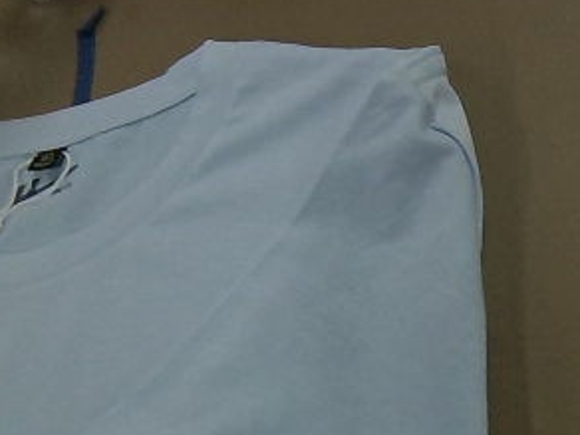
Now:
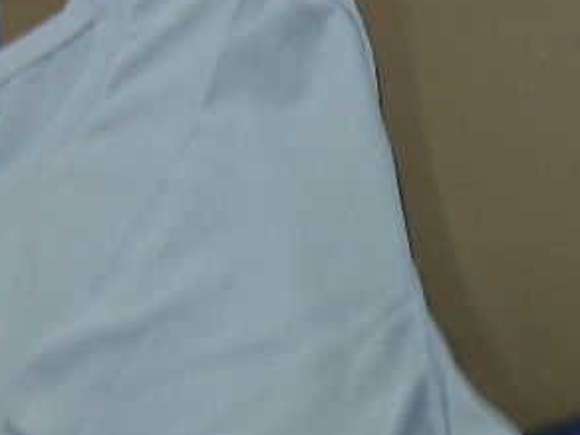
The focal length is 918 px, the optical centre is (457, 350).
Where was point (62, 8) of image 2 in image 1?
[163, 74]
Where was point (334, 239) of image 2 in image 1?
[407, 408]
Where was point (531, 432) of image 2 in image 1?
out of view
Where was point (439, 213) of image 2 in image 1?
[527, 407]
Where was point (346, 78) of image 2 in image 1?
[451, 228]
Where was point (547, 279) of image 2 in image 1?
out of view
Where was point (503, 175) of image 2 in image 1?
out of view
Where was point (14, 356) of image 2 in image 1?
out of view
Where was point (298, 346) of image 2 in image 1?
out of view
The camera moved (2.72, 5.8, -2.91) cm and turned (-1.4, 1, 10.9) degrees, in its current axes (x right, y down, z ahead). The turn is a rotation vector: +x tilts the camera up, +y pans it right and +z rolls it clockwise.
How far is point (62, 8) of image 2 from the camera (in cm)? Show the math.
In image 1: (163, 74)
Lens distortion: small
Without the rotation = (163, 74) rotated by (1.4, -1, -10.9) degrees = (93, 111)
Disparity in y = 111 - 8 = 103 px
Pixels from centre = 111 - 350 = -239 px
Depth = (focal length * move down - pixels from centre * move ahead) / disparity = (918 * 5.8 - (-239) * (-2.91)) / 103 = (5324.4 - 695.49) / 103 = 4628.91 / 103 = 44.9 cm
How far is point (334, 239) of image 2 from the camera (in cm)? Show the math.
In image 1: (407, 408)
Lens distortion: small
Without the rotation = (407, 408) rotated by (1.4, -1, -10.9) degrees = (401, 396)
Disparity in y = 396 - 239 = 157 px
Pixels from centre = 396 - 350 = 46 px
Depth = (focal length * move down - pixels from centre * move ahead) / disparity = (918 * 5.8 - 46 * (-2.91)) / 157 = (5324.4 - (-133.86)) / 157 = 5458.26 / 157 = 34.8 cm
